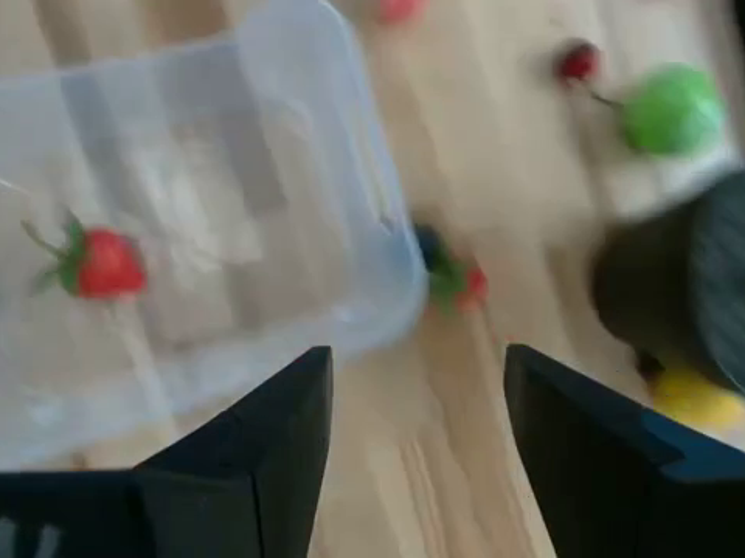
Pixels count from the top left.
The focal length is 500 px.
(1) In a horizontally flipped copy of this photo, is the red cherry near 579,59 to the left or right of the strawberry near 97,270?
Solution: left
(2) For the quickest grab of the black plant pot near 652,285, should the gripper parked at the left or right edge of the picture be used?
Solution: right
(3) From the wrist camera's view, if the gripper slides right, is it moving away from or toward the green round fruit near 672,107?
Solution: toward
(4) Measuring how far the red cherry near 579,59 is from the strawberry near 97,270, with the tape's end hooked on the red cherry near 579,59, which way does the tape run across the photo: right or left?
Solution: left
